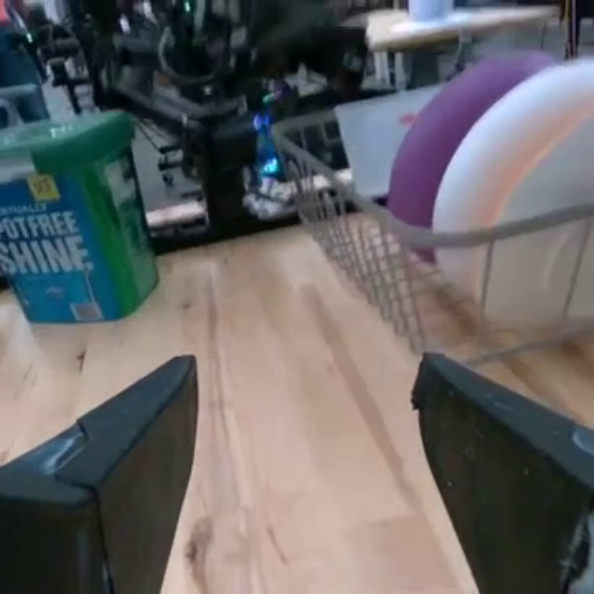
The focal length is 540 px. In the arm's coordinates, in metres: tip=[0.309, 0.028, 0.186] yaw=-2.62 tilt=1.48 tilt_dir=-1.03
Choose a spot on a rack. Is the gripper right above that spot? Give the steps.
Rack: at (401, 297)
Spot straight below the gripper: below the picture
Error right in the picture ≈ 0.089 m
Error up in the picture ≈ 0.368 m
Picture right, in the arm's axes = (cos(yaw), sin(yaw)) = (cos(-2.62), sin(-2.62)) = (-0.867, -0.498)
Picture up, in the arm's axes = (-sin(yaw), cos(yaw)) = (0.498, -0.867)
Move = error right × picture right + error up × picture up = 0.089 × (-0.867, -0.498) + 0.368 × (0.498, -0.867) = (0.106, -0.363) m
Target = tip + move = (0.309, 0.028) + (0.106, -0.363) = (0.415, -0.335) m
Length of the move = √(0.106² + (-0.363)²) = 0.378 m
Lined up (within 0.02 m)? 0.378 ≥ 0.02, so no
